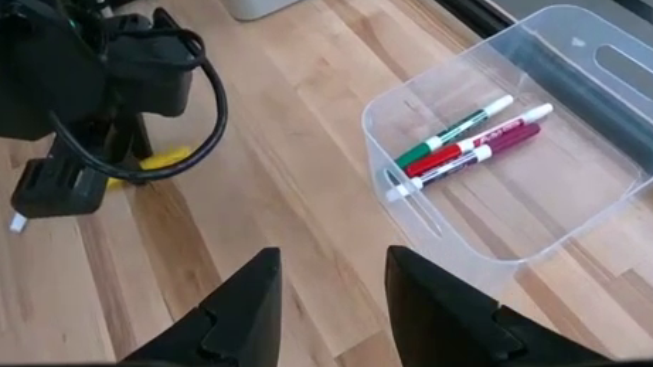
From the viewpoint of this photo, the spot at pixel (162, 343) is 62 mm away.
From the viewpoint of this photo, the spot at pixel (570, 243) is 335 mm away.
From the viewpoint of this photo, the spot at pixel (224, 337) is 63 mm away.
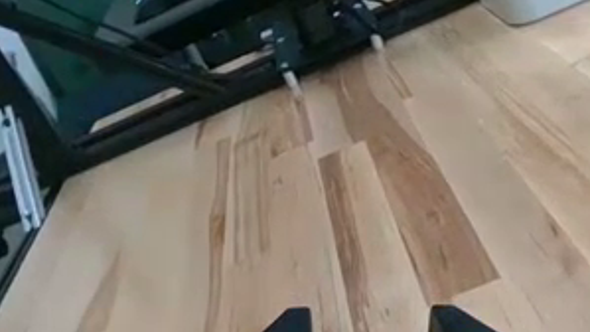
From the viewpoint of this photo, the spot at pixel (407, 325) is 347 mm away.
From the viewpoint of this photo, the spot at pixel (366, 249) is 423 mm away.
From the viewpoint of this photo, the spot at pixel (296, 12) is 744 mm away.
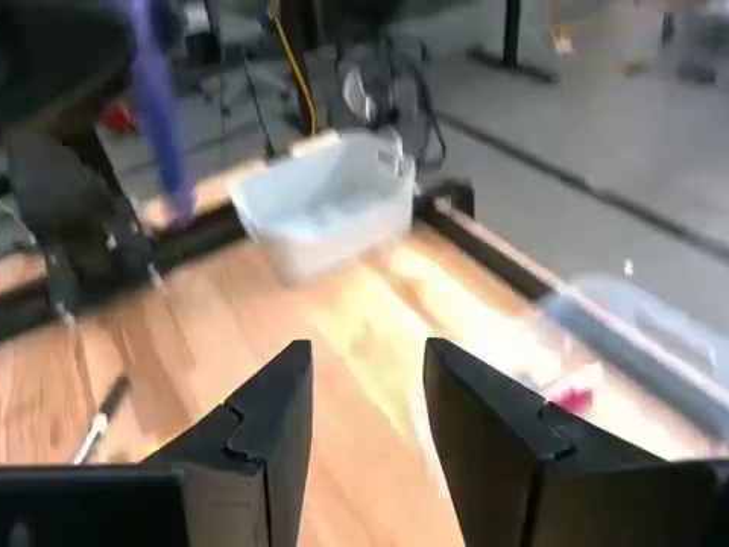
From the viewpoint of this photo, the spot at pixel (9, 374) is 489 mm away.
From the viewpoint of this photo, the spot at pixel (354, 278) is 547 mm away.
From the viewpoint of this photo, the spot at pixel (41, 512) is 34 mm away.
